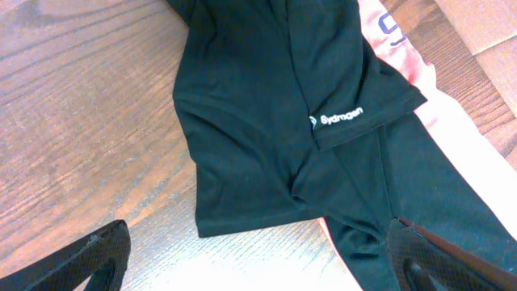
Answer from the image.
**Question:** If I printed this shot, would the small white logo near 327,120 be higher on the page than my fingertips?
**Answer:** Yes.

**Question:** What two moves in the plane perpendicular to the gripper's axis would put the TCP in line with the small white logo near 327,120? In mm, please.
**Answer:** To center the small white logo near 327,120 on the tool axis, the gripper moves 81 mm to the right and 29 mm down.

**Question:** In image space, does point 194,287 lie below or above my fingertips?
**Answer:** Point 194,287 appears below the fingertips in the shot.

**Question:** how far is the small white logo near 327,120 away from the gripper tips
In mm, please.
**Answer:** Distance is 231 mm.

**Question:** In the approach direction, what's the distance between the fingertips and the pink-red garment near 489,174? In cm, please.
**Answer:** 21.8 cm from the fingertips.

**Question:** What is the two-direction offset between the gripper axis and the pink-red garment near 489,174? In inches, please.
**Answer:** The in-plane displacement from the gripper axis to the pink-red garment near 489,174 amounts to 11.7 in to the right and 4.0 in down.

